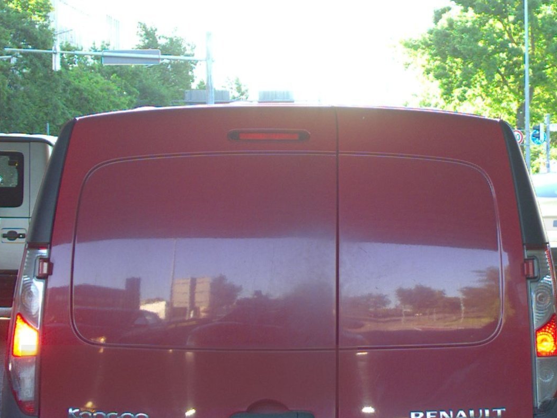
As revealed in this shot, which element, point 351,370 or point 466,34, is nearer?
point 351,370

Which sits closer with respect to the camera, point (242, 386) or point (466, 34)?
point (242, 386)

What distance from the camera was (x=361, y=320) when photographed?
5.05 m

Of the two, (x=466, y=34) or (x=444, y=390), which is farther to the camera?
(x=466, y=34)

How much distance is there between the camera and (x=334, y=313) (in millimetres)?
5058

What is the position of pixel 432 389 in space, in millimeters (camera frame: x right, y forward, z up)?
(432, 5071, -502)

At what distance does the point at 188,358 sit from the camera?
5.06 metres

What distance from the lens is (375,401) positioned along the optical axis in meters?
5.05

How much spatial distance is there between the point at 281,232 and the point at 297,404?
1.58ft

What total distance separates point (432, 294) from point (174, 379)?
76 cm

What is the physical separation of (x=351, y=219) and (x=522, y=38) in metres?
68.9

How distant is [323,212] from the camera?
509 centimetres

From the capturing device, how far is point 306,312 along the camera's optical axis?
5051mm

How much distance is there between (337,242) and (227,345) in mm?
420

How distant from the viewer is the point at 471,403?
16.6 ft

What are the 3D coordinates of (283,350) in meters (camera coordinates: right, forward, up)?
(0.02, 5.08, -0.39)

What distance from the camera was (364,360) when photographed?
5.06m

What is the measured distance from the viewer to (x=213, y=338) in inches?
201

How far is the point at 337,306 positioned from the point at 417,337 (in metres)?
0.24

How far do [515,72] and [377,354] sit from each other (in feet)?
230

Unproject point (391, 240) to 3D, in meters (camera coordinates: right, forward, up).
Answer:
(0.32, 5.09, -0.09)
